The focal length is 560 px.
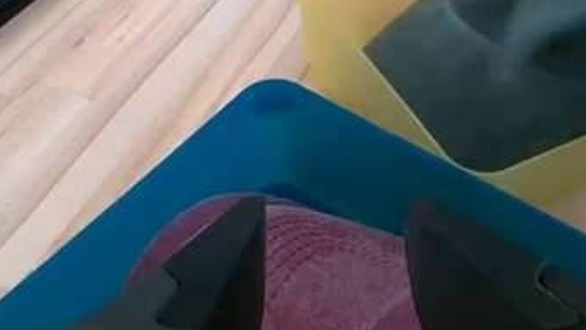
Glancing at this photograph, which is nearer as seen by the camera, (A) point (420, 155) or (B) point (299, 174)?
(A) point (420, 155)

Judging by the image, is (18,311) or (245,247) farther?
(18,311)

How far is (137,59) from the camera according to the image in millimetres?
404

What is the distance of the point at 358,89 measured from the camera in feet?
1.07

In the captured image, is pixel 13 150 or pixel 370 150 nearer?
pixel 370 150

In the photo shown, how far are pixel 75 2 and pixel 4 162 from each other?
0.541 feet

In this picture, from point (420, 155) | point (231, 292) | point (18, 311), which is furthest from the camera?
point (420, 155)

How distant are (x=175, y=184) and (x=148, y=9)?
235mm

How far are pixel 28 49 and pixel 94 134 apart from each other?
10.6 centimetres

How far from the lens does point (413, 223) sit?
0.328 ft

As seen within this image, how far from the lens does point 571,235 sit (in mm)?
235

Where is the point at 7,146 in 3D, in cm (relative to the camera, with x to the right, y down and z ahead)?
(-17.9, -1.2, 34.9)

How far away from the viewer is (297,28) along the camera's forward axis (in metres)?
0.43

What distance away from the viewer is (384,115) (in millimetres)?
306

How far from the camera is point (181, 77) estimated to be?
15.50 inches

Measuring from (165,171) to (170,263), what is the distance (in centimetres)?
18.0

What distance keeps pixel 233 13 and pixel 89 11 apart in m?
0.11

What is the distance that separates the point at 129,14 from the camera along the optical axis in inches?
17.18

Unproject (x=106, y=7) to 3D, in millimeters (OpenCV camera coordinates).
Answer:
(-150, -126, 442)

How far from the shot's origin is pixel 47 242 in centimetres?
30.9

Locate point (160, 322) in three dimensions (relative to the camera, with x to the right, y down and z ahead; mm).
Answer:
(-15, 17, 62)

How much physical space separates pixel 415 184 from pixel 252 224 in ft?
0.62

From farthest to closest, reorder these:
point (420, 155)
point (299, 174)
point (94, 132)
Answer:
point (94, 132)
point (299, 174)
point (420, 155)
